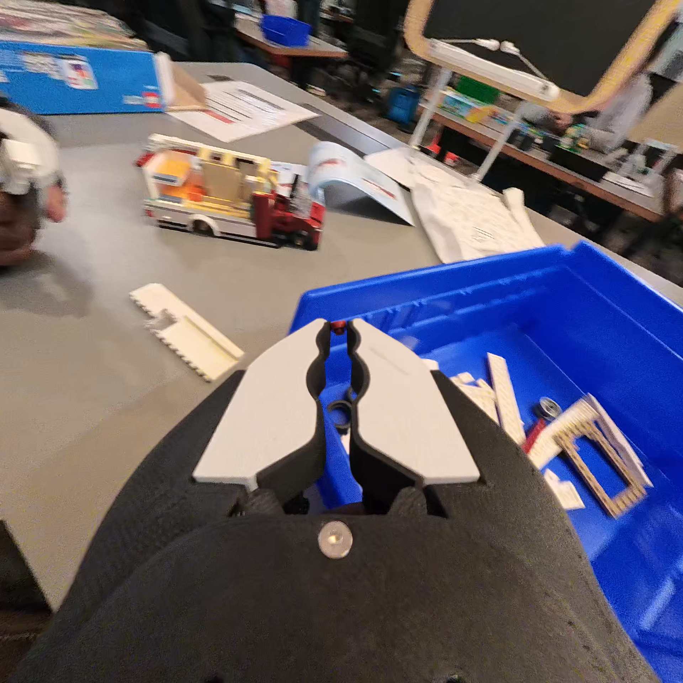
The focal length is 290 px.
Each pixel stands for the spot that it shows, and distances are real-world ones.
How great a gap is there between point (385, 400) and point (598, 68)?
581mm

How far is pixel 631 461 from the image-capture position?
0.238 meters

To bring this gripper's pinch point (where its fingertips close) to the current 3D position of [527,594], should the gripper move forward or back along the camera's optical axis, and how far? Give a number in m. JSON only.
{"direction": "back", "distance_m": 0.101}

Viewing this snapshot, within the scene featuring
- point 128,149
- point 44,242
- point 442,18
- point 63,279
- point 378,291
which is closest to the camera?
point 378,291

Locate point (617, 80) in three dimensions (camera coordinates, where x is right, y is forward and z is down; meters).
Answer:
(0.363, 0.377, -0.343)

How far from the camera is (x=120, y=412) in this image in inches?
7.72

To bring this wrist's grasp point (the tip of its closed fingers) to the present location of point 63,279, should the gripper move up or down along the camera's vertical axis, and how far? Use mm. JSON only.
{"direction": "up", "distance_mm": 46}

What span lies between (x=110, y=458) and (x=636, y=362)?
1.338 ft

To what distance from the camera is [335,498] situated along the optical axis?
0.495 ft

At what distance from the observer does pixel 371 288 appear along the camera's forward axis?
0.174 meters

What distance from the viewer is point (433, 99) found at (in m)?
0.519

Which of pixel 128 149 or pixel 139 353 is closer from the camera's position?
pixel 139 353

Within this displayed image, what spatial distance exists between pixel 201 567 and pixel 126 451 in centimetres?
18.1

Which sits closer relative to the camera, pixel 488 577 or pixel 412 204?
pixel 488 577

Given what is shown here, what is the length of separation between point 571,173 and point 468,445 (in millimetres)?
1746

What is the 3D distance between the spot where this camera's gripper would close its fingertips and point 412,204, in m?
0.411

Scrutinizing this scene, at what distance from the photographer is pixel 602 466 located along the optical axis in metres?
0.239

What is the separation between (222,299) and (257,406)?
0.718ft

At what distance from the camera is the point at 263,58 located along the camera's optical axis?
2.017 meters

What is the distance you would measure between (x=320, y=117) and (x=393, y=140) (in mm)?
168

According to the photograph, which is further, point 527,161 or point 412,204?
point 527,161

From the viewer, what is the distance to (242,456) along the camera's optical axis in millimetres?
68

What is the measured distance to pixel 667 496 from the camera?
22.9cm

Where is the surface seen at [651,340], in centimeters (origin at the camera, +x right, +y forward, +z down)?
(25.6, 23.6, 0.0)

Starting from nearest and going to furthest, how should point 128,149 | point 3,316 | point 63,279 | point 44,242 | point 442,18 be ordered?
point 3,316
point 63,279
point 44,242
point 128,149
point 442,18

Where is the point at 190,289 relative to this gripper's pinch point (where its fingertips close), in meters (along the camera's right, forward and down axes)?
(-0.143, 0.128, -0.042)

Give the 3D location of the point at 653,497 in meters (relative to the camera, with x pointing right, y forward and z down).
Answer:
(0.250, 0.230, 0.125)
